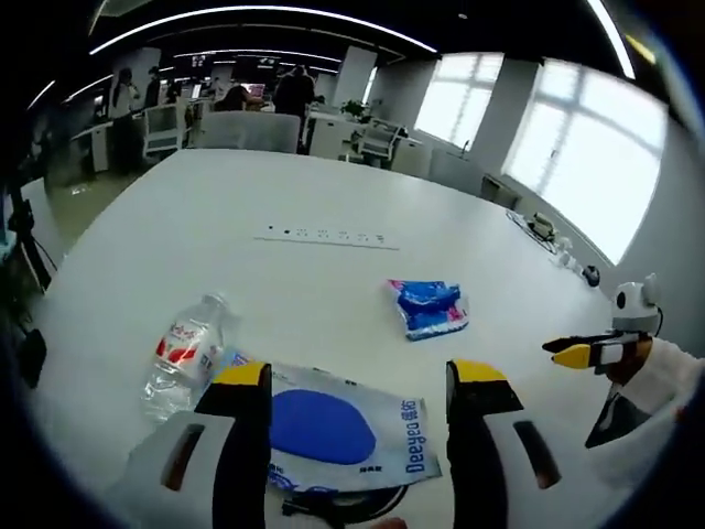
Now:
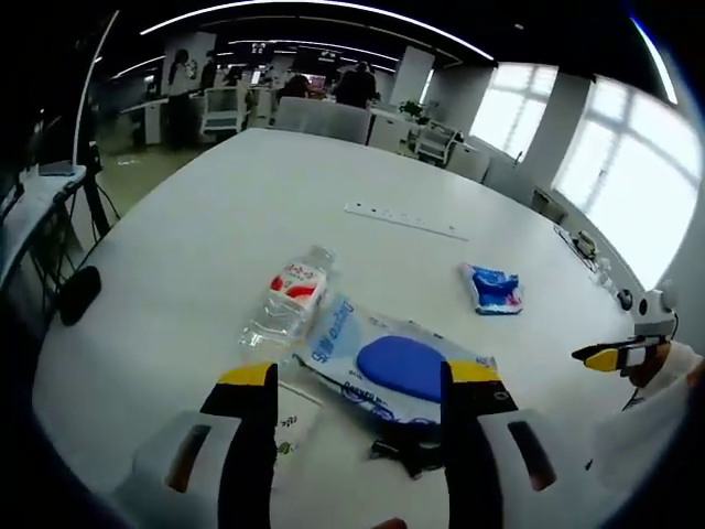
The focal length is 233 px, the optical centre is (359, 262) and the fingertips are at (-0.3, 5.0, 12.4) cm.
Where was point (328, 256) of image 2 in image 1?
[219, 305]
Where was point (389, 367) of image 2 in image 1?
[289, 429]
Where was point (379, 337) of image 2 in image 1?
[277, 393]
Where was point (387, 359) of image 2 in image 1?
[288, 420]
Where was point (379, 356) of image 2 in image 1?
[279, 417]
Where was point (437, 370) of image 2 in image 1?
[347, 426]
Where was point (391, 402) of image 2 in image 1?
[289, 468]
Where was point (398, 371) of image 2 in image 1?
[299, 433]
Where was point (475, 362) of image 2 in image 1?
[399, 407]
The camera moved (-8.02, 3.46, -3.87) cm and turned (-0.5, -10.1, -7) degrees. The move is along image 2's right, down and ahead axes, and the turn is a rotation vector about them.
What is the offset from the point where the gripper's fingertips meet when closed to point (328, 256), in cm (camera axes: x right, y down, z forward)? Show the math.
Same point in image 1: (219, 305)
Lens distortion: too large to triangulate
Depth ≈ 27.8 cm
Right of the camera = (x - centre x) * depth / focal length = (328 - 359) * 27.8 / 233 = -3.7 cm
Down from the camera = (y - centre y) * depth / focal length = (256 - 262) * 27.8 / 233 = -0.7 cm
From the fingertips = (right, down, depth) - fingertips = (-3.7, -0.7, 27.8) - (-0.3, 5.0, 12.4) = (-3.4, -5.7, 15.4) cm
Is that point where the fingertips would close? no
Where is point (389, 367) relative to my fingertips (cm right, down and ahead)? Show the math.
Same point in image 1: (289, 429)
Lens distortion: too large to triangulate
Depth ≈ 20.2 cm
Right of the camera ≈ 2.8 cm
Down from the camera ≈ 9.9 cm
From the fingertips = (right, down, depth) - fingertips = (2.8, 9.9, 20.2) - (-0.3, 5.0, 12.4) = (3.1, 4.9, 7.8) cm
Is that point where the fingertips would close? no
